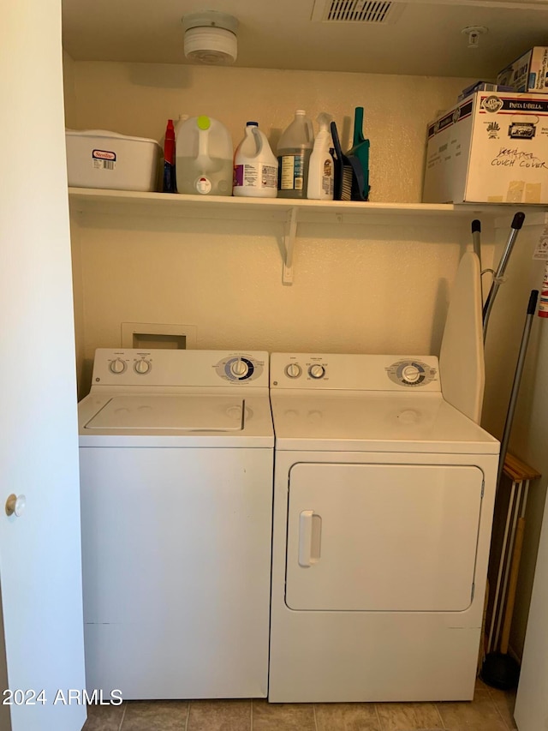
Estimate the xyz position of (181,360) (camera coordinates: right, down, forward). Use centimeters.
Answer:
(-34, -2, 208)

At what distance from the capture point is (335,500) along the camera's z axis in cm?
166

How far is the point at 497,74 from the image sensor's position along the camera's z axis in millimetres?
2092

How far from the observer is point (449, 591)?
5.67 feet

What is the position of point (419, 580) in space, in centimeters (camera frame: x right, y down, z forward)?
(45, 66, 172)

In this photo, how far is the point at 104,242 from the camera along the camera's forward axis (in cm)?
221

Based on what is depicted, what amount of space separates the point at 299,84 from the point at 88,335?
4.19 feet

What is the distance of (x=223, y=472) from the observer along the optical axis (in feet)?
5.37

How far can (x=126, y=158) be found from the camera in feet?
6.11

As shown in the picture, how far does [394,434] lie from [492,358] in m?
0.76

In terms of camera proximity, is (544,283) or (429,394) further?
(429,394)

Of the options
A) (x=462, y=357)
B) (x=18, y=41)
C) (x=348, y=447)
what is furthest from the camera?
(x=462, y=357)

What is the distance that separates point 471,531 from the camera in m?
1.70

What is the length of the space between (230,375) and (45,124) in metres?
1.11

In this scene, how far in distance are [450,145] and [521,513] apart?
128 centimetres

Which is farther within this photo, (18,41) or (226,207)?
(226,207)

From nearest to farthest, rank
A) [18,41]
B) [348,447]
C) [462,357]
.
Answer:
[18,41]
[348,447]
[462,357]

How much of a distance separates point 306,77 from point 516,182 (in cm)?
89

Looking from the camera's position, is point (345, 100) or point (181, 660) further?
point (345, 100)

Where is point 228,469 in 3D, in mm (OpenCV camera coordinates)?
(-133, 302, 1634)

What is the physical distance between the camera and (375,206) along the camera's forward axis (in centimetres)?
190

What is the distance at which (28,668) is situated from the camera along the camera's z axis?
3.98 feet

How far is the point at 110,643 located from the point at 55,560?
1.83ft
